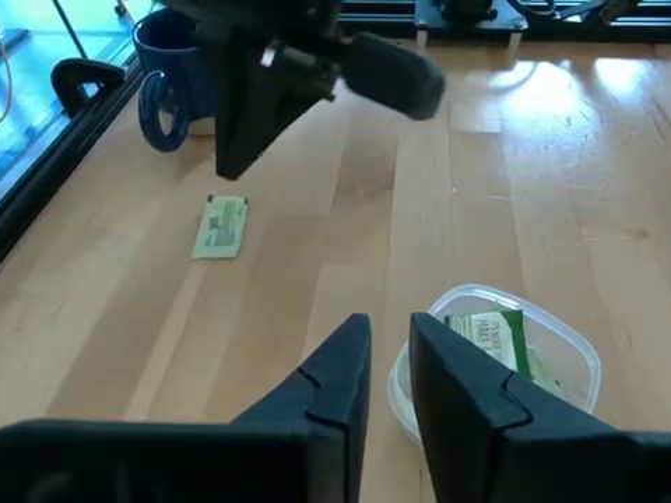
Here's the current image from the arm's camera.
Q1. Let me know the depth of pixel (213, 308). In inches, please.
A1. Maybe 12.0in.

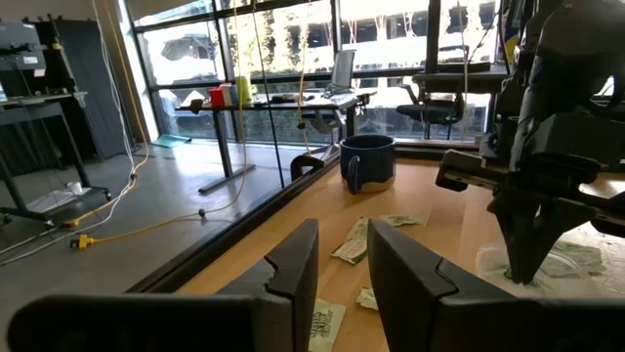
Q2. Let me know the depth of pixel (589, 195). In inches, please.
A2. Maybe 10.7in.

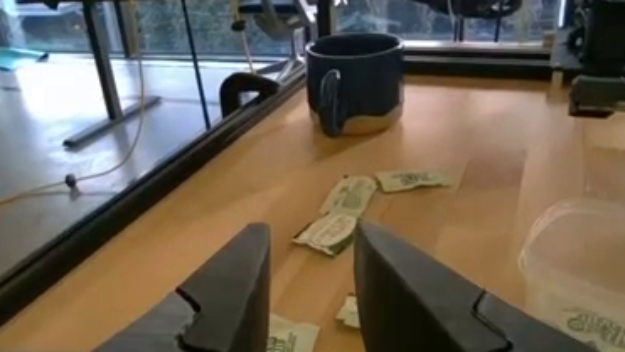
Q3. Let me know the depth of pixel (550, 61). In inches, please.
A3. Maybe 28.2in.

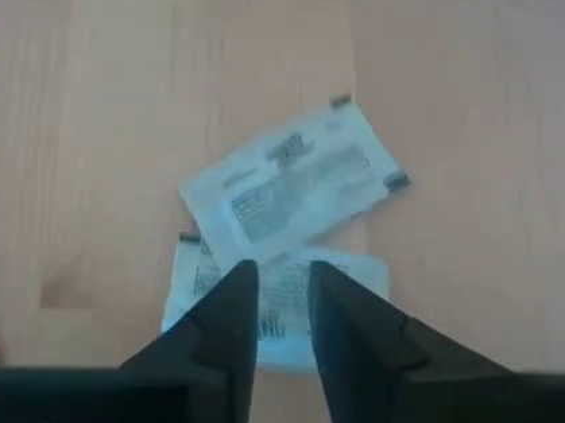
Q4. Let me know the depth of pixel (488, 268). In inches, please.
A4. Maybe 5.1in.

